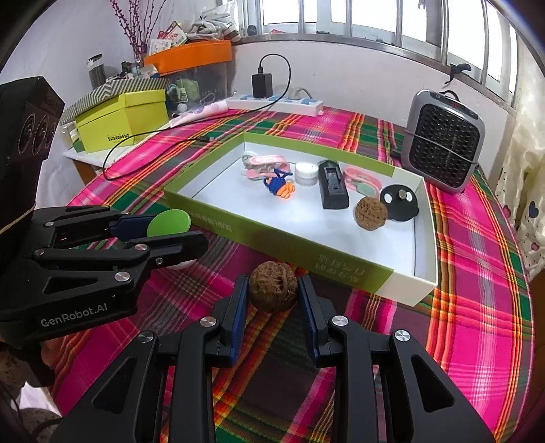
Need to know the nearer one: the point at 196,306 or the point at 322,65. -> the point at 196,306
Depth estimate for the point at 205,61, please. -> about 42.3 centimetres
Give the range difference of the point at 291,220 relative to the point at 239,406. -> about 10.2 centimetres
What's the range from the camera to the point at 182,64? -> about 40.6 centimetres
